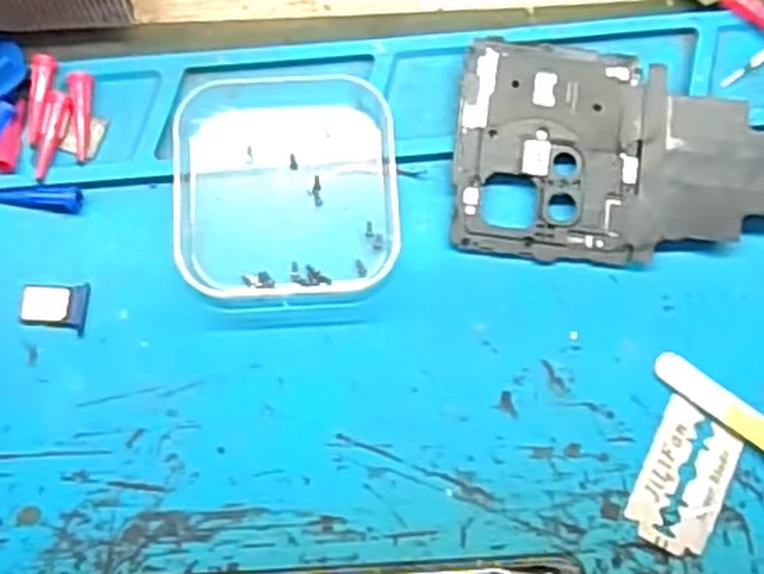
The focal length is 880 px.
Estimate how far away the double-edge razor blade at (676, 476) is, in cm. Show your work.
Edges: (709, 419), (656, 549)
Physical size ≈ 3.8 cm
Size in pixels = √((709 − 656)² + (549 − 419)²) = 140 px
Depth = focal length × physical size ÷ size in pixels = 880 × 3.8 ÷ 140 = 23.9 cm
